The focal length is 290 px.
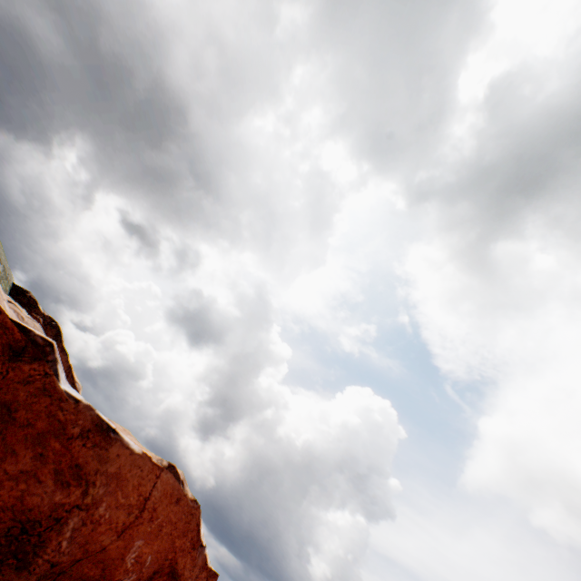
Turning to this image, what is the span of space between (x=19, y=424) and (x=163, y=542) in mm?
10021

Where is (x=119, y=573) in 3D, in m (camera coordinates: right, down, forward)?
(-8.18, 13.51, 13.88)

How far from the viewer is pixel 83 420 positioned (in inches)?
480

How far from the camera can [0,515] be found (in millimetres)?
10977

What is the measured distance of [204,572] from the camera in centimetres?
2006

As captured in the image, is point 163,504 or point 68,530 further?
point 163,504

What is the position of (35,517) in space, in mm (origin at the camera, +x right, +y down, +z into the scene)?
(-9896, 8837, 11289)

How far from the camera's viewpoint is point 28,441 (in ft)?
37.7

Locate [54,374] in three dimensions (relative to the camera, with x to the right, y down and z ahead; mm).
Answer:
(-10023, 3559, 12312)

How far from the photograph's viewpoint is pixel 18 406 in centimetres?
1162

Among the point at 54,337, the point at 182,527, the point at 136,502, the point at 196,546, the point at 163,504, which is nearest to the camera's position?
the point at 136,502

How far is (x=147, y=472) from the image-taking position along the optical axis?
46.6 ft

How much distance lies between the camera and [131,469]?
44.1 feet

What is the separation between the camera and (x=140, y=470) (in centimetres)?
1385

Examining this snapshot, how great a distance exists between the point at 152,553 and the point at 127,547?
1.80 metres

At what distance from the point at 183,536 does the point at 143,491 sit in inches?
212

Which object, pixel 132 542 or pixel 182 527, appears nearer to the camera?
pixel 132 542

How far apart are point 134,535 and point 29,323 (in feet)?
50.4

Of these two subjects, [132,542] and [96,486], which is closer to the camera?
[96,486]

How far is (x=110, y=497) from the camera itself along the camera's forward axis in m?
12.9

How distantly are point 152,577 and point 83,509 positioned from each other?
25.7ft

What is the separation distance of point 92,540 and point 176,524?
463 cm

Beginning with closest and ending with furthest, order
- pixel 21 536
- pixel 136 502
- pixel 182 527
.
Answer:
pixel 21 536 < pixel 136 502 < pixel 182 527
